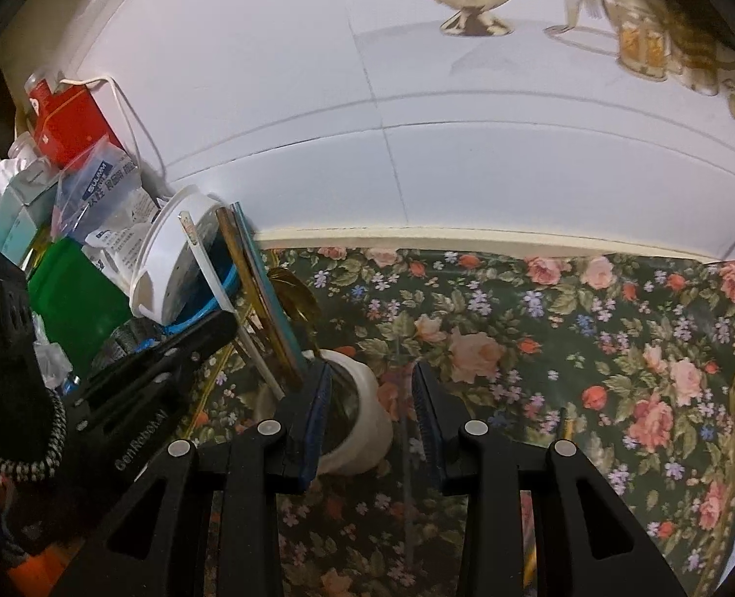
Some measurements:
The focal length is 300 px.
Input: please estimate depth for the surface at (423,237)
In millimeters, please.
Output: 336 millimeters.
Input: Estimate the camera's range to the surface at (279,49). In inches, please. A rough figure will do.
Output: 8 inches.
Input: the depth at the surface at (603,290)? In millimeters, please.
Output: 261 millimeters.
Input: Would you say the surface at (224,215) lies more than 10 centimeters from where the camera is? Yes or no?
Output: Yes.
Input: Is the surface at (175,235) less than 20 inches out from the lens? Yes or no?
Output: Yes.
